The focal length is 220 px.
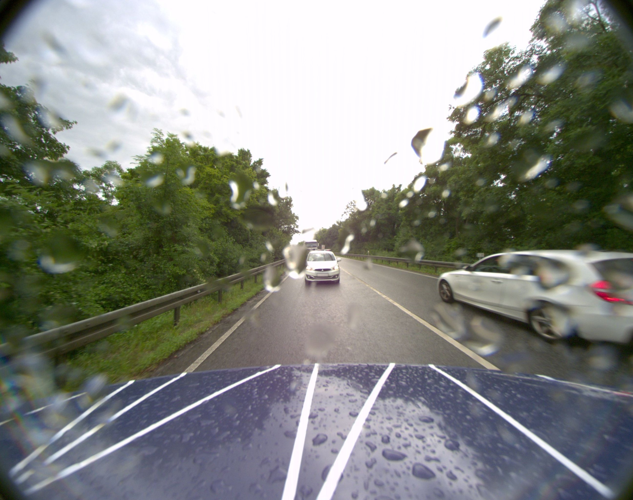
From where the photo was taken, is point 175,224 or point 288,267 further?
point 288,267

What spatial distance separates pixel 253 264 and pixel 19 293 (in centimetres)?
1207

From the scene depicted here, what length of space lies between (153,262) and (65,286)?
2.34 metres

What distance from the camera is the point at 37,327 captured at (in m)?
3.12

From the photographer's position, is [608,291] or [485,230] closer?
[608,291]

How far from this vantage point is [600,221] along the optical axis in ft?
24.7

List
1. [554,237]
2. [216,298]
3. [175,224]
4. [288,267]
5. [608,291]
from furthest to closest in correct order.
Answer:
[288,267]
[554,237]
[175,224]
[216,298]
[608,291]

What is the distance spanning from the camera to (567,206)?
8161mm

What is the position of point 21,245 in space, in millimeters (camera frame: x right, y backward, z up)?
(-4263, -3197, 100)

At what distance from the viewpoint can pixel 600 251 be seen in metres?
7.67

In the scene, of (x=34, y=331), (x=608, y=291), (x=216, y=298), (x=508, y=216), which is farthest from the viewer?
(x=508, y=216)

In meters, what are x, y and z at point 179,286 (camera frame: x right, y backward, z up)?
(-4.15, -6.69, -1.03)

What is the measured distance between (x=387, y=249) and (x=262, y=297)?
2847cm

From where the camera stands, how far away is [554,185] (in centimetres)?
860

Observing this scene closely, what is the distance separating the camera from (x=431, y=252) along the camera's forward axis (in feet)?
56.7

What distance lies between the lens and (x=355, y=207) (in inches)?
1650

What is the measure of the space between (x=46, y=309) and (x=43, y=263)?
71 centimetres

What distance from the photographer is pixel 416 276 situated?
12593 millimetres

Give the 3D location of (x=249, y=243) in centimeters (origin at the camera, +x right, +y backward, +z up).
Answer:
(-495, -1612, 68)

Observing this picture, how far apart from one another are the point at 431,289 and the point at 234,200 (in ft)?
36.0

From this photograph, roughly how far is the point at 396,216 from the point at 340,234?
38708mm

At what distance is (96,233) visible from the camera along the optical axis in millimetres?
6113
